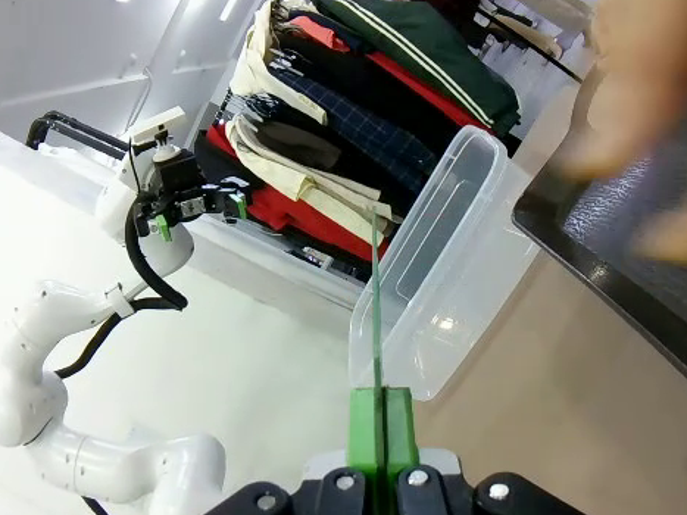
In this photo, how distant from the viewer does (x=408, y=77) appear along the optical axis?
155.6cm

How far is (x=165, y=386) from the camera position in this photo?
6.382 feet

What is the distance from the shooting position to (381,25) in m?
1.490

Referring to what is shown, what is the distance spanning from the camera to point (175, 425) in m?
1.999

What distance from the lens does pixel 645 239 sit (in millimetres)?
283

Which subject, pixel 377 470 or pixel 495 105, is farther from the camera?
pixel 495 105

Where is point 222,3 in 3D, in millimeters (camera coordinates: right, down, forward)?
(-1191, -2456, 4674)

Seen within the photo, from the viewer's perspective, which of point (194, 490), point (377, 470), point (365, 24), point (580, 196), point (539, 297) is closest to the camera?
point (377, 470)

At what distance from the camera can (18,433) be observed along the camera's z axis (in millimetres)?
716

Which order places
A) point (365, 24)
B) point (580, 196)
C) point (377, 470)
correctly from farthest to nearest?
point (365, 24), point (580, 196), point (377, 470)

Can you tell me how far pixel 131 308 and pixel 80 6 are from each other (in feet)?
7.661

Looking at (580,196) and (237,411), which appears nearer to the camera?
(580,196)

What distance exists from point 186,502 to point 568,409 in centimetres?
62.9

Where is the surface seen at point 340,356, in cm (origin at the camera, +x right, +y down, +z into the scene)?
(-1.3, 36.4, 192.7)

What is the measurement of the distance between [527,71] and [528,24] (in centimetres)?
32.2

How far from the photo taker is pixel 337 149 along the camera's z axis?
5.697 ft

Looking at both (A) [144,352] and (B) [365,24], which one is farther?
(A) [144,352]

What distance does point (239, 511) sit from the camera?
9.6cm

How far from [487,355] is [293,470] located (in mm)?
1681

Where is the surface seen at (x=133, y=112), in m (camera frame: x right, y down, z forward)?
(-1.701, -1.168, 3.958)

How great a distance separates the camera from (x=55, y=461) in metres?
0.752

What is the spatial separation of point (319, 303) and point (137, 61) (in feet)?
8.607

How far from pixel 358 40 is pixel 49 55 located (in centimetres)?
179.9
